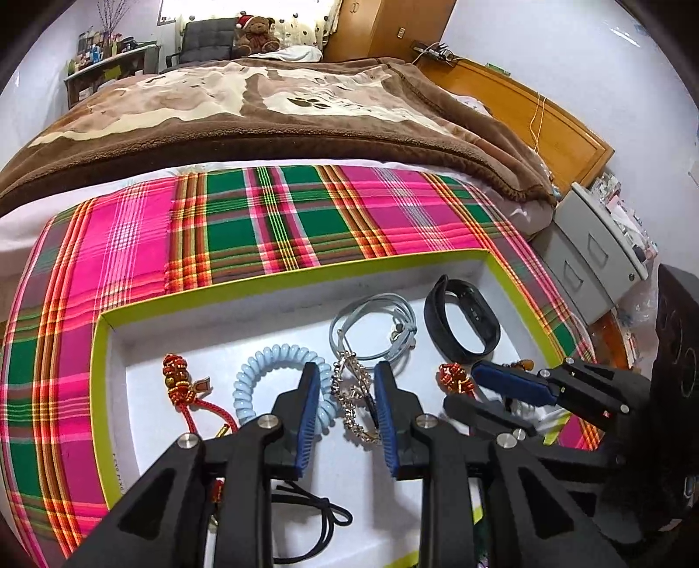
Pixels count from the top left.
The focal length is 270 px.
The point at <220, 88> is more remote from the camera than the point at <525, 351> by 40.5 cm.
The point at <477, 424> is more remote from the camera than the point at <217, 453> by 4.8 cm.
The point at <281, 105> is more remote from the camera than the point at <221, 469> by 48.9 cm.
By my estimate, the point at <264, 351> is 13.6 cm from the camera.
